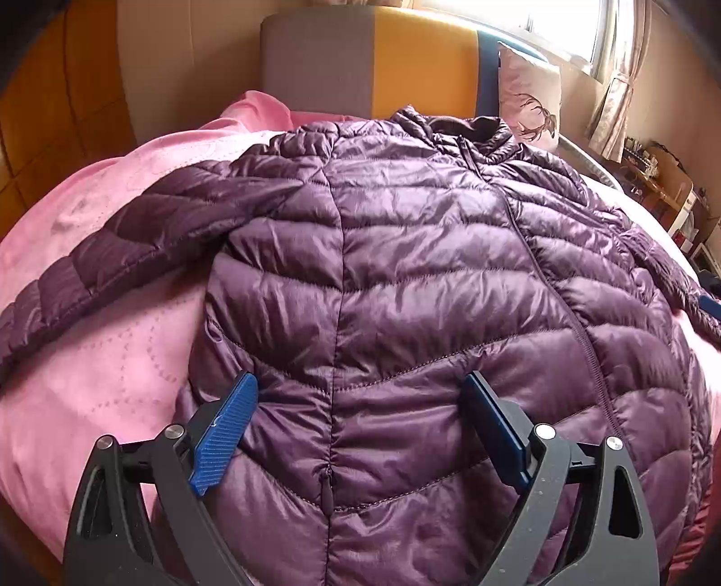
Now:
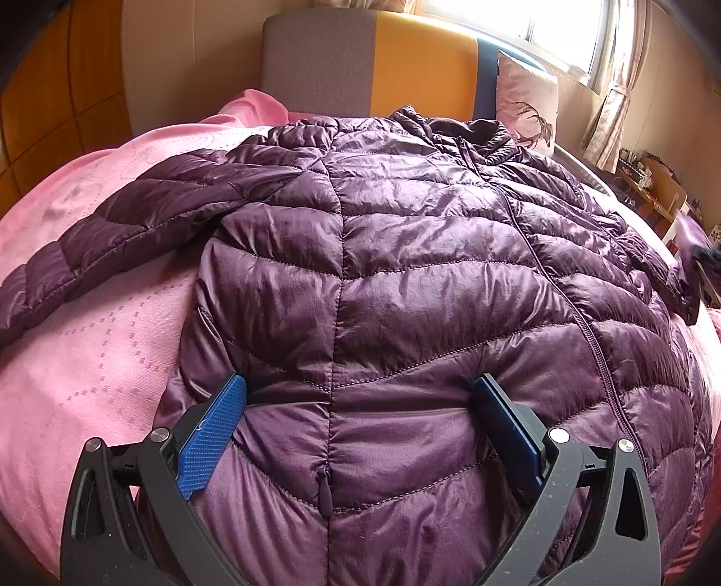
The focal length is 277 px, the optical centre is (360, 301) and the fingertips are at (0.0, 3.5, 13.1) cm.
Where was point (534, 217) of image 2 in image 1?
[533, 219]
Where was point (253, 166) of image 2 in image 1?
[255, 180]
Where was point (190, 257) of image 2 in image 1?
[199, 272]
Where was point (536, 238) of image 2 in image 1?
[535, 241]
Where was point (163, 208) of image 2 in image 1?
[172, 227]
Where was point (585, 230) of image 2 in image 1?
[586, 229]
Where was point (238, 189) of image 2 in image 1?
[242, 207]
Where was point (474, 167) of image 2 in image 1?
[475, 167]
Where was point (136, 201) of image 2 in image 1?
[145, 218]
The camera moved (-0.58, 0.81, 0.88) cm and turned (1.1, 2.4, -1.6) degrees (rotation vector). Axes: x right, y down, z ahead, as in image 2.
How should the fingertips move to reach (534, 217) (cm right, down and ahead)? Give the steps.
In image 1: (533, 219)
Lens distortion: significant, but it mostly cancels in the depth
Corrected for the turn = (533, 219) rotated by (-1.1, -2.4, 1.6) degrees = (518, 231)
Parallax in x = 518 - 534 = -16 px
Pixels from centre = 518 - 360 = 158 px
Depth = (focal length * move right - pixels from centre * move ahead) / parallax = (277 * (-0.58) - 158 * 0.88) / (-16) = (-160.66 - 139.04) / (-16) = -299.7 / (-16) = 18.7 cm
Right of the camera: about 14.2 cm
Down from the camera: about -6.9 cm
Offset = (right, down, depth) - fingertips = (14.2, -6.9, 18.7) - (0.0, 3.5, 13.1) = (14.2, -10.4, 5.6) cm
Is that point where the fingertips would close? no
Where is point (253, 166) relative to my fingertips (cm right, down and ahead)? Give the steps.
In image 1: (255, 180)
Lens distortion: too large to triangulate
Depth by eye: about 17.7 cm
Right of the camera: about -8.0 cm
Down from the camera: about -10.0 cm
Offset = (right, down, depth) - fingertips = (-8.0, -10.0, 17.7) - (0.0, 3.5, 13.1) = (-8.0, -13.5, 4.6) cm
Is that point where the fingertips would close? no
